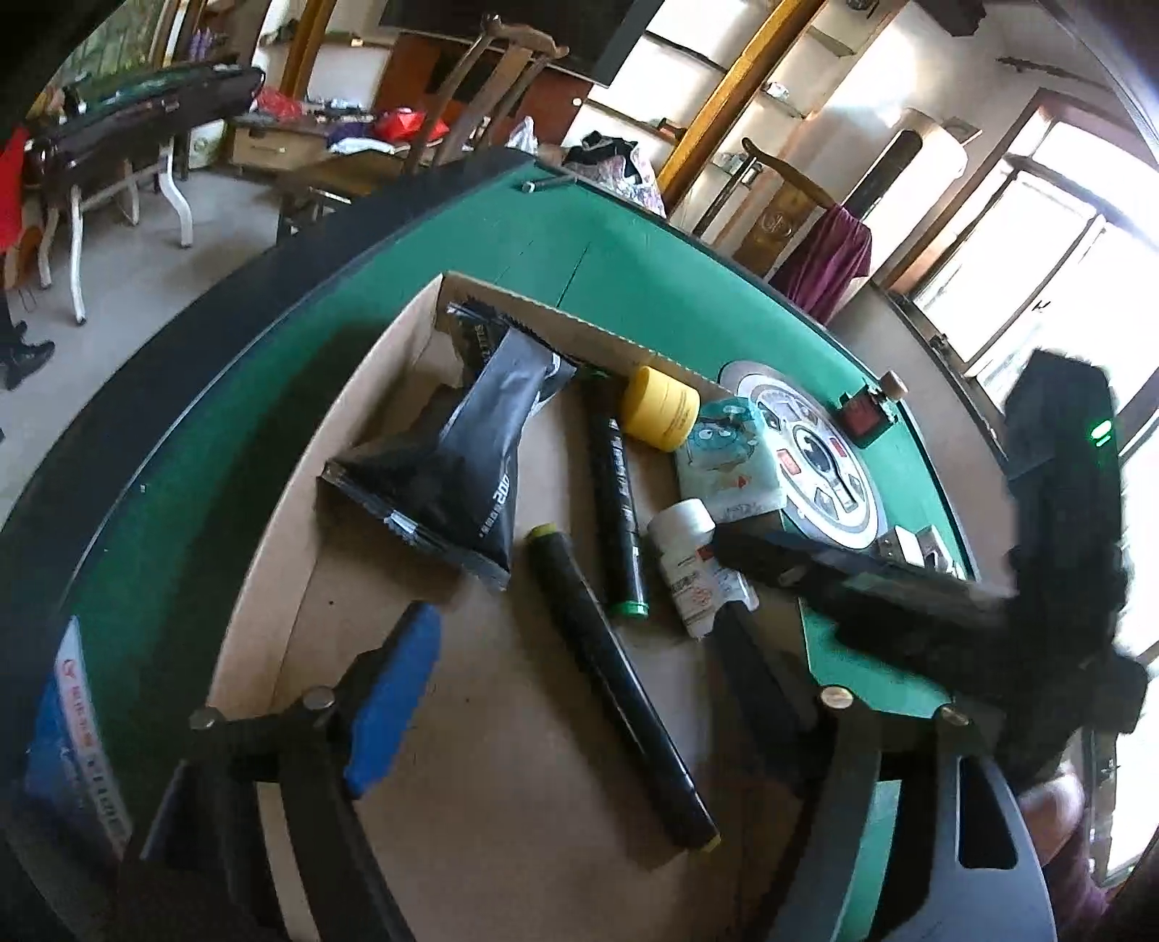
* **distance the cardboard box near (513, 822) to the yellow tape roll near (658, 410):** 192 mm
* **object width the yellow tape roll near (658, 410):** 39 mm
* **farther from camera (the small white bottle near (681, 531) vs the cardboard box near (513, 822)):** the small white bottle
